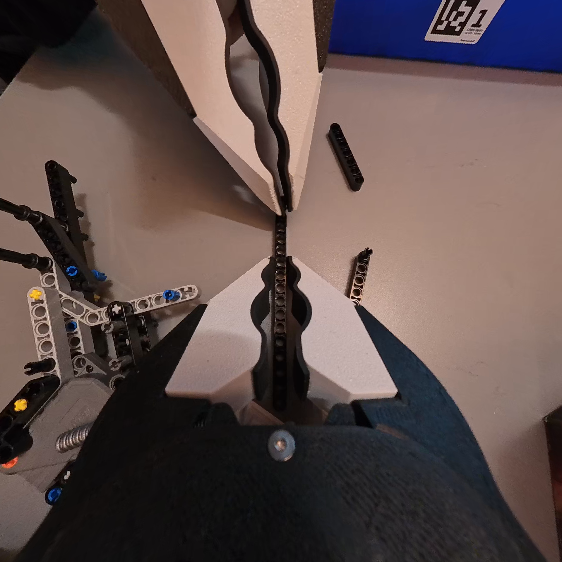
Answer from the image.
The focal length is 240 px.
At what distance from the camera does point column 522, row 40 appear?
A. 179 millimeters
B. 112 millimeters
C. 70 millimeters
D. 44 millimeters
A
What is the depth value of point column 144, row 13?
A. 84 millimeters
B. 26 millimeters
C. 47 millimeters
A
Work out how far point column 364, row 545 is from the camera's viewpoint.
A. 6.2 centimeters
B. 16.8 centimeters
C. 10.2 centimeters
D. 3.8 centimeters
D
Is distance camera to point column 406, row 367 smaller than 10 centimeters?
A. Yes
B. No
A
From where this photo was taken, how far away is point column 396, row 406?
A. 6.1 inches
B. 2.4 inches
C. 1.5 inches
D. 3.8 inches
B
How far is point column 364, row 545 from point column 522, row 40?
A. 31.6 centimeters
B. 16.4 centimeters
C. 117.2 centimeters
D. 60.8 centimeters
A
